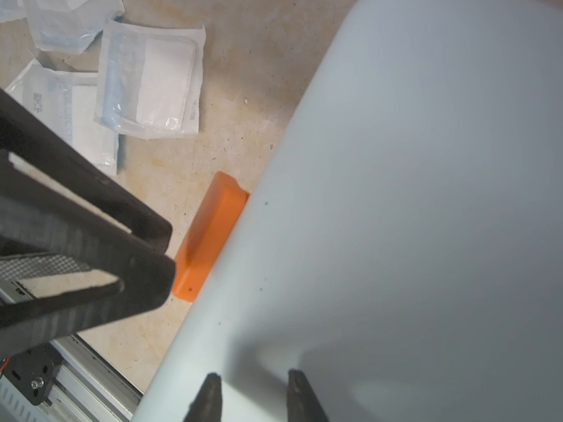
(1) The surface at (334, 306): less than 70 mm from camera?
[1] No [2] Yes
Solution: 1
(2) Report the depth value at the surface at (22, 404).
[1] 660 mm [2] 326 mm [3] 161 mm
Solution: 2
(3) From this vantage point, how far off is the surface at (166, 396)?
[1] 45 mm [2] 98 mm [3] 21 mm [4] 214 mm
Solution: 2
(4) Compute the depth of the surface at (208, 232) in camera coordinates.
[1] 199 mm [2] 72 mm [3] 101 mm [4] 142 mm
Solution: 3
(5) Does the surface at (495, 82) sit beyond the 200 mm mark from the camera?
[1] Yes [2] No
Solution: 2
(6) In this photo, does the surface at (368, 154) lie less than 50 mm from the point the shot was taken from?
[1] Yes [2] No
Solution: 2
